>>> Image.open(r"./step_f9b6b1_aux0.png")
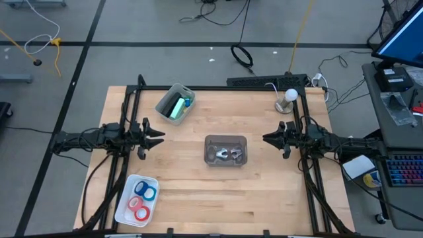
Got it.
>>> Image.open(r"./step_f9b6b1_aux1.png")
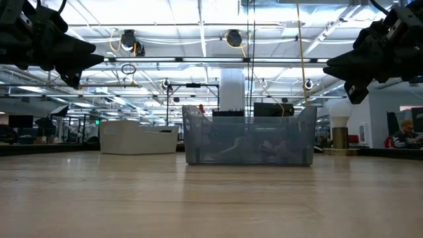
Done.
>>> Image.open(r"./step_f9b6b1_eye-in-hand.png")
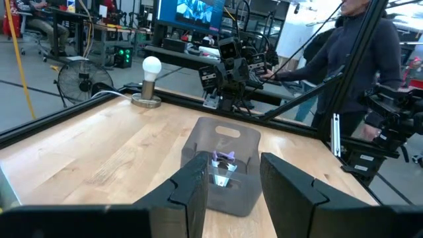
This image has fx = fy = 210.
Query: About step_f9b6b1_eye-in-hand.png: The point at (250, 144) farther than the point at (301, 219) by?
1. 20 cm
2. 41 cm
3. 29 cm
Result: 2.
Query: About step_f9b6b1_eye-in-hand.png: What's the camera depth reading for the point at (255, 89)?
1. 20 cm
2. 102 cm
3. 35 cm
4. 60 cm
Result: 2.
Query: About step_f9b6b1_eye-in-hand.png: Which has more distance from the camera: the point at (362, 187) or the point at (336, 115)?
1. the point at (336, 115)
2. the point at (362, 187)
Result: 1.
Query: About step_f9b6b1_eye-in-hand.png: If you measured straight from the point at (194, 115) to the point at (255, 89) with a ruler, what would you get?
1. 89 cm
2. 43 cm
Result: 2.
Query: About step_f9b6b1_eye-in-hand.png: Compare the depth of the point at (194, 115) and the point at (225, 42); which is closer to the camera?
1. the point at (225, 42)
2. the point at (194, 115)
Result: 1.
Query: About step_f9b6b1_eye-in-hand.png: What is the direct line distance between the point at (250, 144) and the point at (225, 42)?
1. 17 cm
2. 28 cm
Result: 2.
